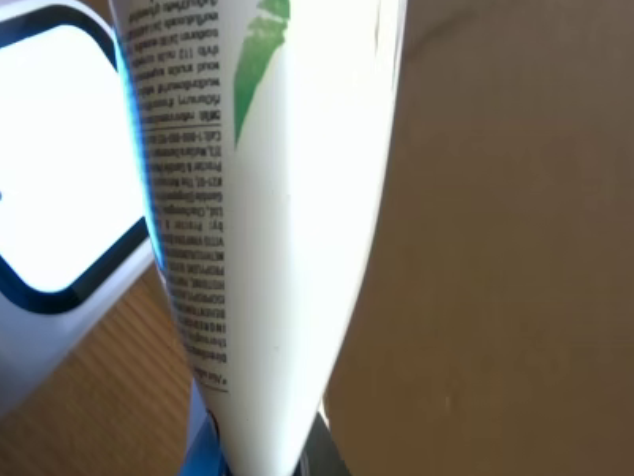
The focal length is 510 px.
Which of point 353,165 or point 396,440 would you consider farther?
point 396,440

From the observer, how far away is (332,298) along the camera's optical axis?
2.99 inches

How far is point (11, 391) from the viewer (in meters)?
0.117

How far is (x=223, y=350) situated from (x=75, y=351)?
6.63 inches

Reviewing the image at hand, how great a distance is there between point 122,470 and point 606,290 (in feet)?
0.837

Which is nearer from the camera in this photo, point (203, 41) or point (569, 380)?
point (203, 41)

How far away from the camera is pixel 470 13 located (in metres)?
0.226

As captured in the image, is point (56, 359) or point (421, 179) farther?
point (421, 179)

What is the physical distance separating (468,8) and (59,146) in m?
0.176

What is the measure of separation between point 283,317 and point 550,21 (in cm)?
21.2

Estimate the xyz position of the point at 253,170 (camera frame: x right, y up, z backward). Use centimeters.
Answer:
(-0.9, 0.9, -6.8)

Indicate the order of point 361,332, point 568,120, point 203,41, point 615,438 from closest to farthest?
point 203,41, point 568,120, point 361,332, point 615,438

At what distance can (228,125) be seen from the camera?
0.067 meters

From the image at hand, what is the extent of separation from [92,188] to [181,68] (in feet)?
0.306

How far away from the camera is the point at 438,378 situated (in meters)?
0.314

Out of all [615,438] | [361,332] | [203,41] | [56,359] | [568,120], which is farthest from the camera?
[615,438]

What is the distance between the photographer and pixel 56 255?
130mm

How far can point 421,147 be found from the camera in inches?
9.91

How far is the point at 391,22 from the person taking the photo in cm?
7.7

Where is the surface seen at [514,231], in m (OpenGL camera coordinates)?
(0.099, 0.003, -0.270)

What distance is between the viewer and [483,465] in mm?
345

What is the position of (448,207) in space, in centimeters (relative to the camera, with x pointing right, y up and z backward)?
(6.5, 1.5, -26.5)

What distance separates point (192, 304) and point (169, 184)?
1.8 cm
